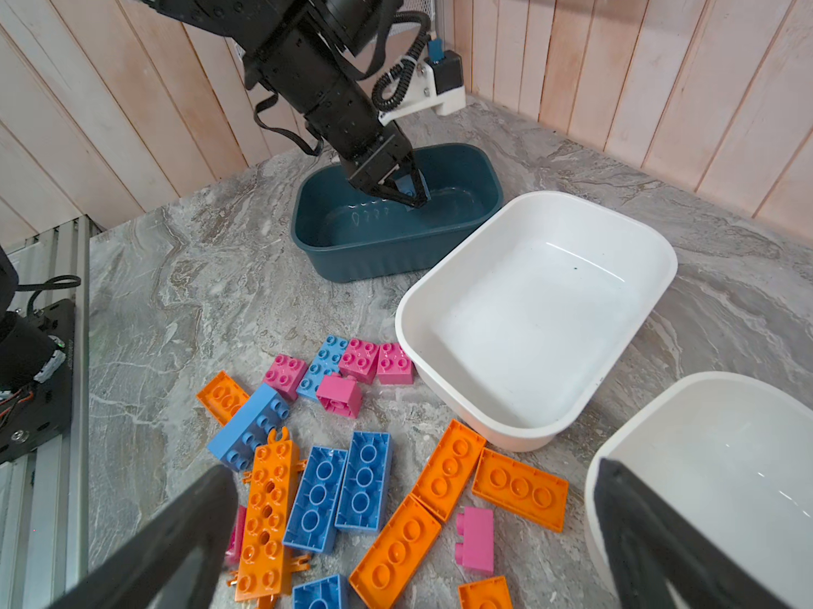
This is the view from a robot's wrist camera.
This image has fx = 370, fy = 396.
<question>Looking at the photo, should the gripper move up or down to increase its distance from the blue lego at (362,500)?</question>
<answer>Up.</answer>
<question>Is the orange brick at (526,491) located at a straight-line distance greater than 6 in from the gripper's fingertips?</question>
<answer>Yes.</answer>
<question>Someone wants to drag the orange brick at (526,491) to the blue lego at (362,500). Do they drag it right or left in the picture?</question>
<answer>Left.</answer>
